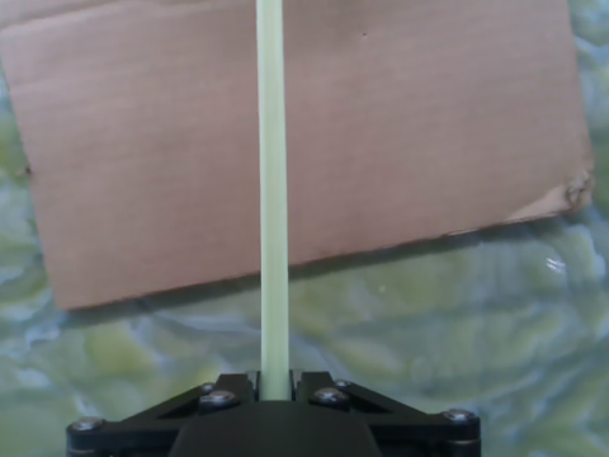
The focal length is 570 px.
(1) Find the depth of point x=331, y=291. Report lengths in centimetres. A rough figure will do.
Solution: 31cm.
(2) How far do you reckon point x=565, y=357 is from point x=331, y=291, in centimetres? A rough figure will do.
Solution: 13cm.
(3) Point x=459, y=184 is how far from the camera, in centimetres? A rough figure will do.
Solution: 30cm.
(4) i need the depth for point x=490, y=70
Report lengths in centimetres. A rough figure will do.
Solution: 29cm.
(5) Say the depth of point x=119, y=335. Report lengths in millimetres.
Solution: 313mm.
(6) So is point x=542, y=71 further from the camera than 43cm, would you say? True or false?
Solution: False.
